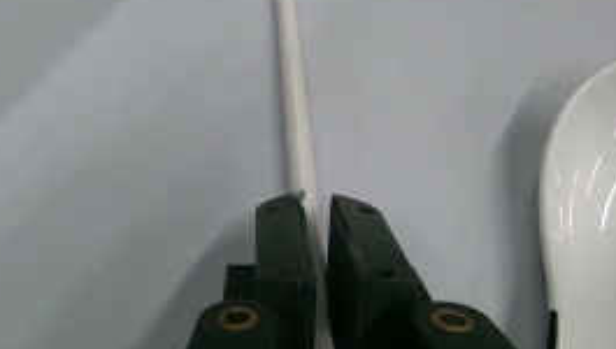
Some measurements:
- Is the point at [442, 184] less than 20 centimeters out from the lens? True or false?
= true
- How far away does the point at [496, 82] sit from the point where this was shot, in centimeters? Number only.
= 14.5
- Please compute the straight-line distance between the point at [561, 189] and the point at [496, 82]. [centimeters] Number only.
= 4.9
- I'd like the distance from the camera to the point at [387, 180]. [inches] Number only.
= 5.0
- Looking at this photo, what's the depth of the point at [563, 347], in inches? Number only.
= 3.7
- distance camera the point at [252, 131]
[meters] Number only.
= 0.129
